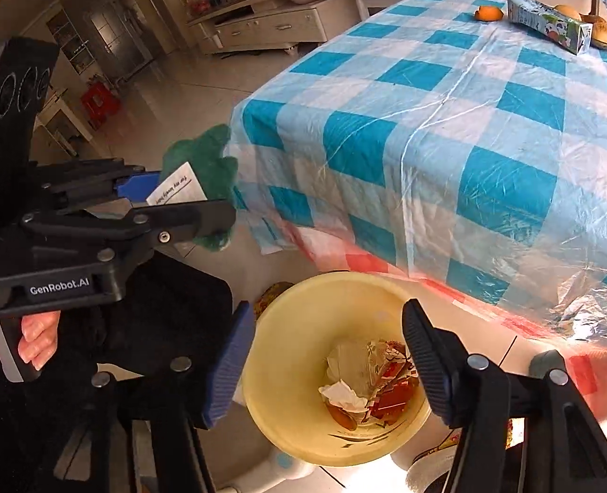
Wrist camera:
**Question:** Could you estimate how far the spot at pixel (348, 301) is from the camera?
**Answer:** approximately 38.0 cm

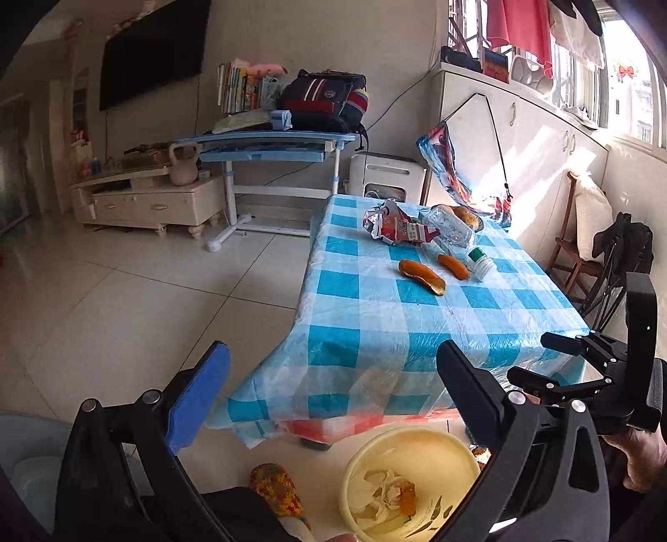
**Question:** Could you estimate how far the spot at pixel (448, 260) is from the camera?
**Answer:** approximately 41.3 cm

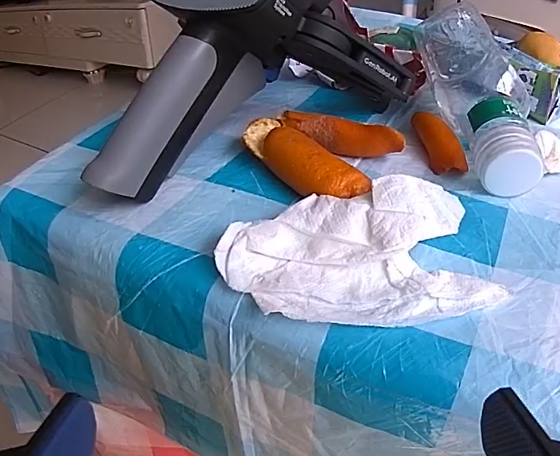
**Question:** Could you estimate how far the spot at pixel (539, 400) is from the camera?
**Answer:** approximately 15.8 cm

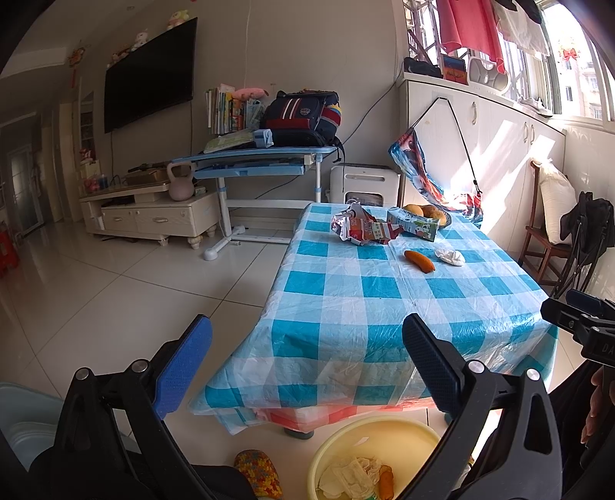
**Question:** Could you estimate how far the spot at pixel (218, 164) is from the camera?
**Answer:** approximately 107.9 cm

